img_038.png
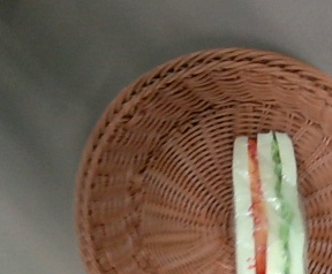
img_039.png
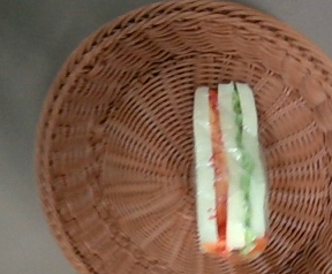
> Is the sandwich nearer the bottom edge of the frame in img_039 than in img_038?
No
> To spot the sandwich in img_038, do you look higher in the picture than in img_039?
No
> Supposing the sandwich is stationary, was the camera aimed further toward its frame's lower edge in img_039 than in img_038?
Yes
